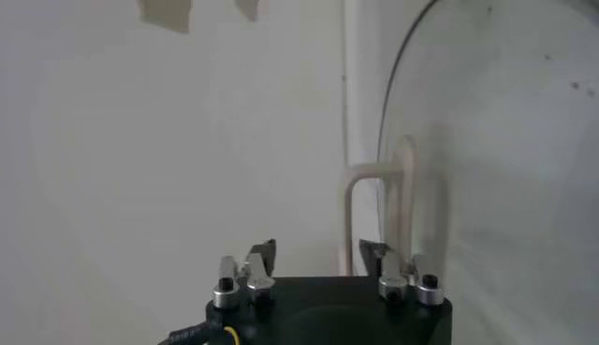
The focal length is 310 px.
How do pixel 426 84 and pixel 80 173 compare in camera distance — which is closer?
pixel 426 84

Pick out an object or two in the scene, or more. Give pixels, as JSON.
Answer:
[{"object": "handle", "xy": [374, 172]}]

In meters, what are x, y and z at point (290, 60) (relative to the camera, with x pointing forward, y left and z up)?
(0.534, 0.021, 0.199)

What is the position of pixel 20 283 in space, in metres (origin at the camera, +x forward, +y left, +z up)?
(0.612, 0.567, -0.216)

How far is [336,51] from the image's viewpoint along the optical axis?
532 millimetres

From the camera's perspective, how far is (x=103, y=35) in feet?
1.70

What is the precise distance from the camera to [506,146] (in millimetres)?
137

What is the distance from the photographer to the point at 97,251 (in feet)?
1.96

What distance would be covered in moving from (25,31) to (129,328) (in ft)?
1.93

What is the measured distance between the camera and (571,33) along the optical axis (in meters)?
0.10

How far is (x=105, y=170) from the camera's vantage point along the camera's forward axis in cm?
56.6

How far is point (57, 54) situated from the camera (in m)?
0.53

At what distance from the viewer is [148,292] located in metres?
0.62

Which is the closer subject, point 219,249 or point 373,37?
point 373,37

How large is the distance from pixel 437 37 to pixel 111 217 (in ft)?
2.04

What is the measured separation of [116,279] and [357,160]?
1.742ft

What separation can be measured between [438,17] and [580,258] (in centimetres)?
15.1

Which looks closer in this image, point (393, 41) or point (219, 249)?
point (393, 41)
